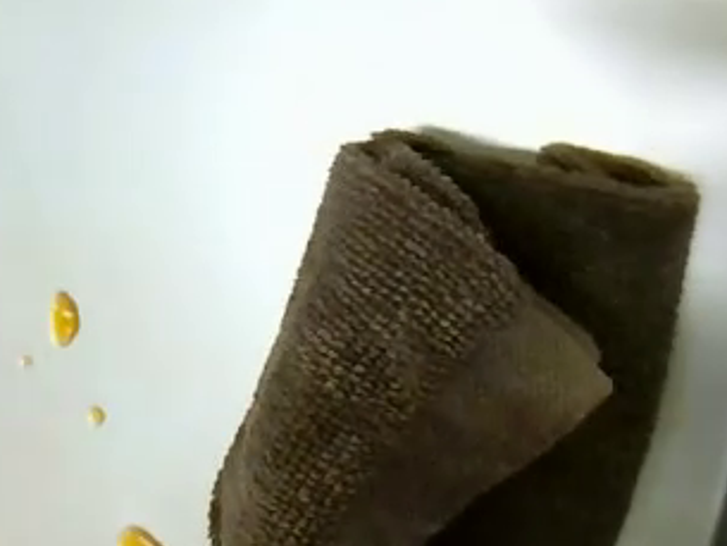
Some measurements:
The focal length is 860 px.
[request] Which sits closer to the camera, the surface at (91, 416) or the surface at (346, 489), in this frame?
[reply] The surface at (346, 489).
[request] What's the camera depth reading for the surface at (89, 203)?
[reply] 0.185 m.
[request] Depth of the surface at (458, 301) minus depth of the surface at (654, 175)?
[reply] -0.037 m.
